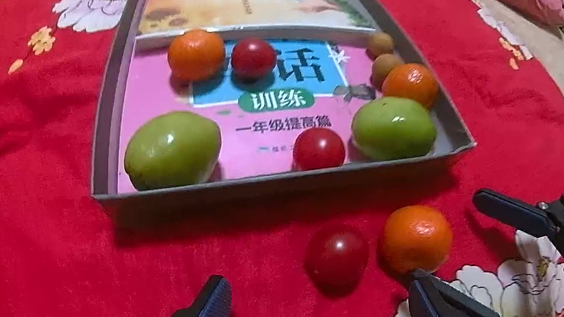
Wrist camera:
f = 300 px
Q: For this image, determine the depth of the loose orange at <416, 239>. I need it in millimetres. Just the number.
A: 150
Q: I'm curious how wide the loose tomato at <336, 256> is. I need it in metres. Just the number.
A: 0.032
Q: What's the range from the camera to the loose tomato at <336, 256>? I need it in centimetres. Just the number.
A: 14.3
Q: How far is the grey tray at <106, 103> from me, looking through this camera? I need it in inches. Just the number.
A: 5.1
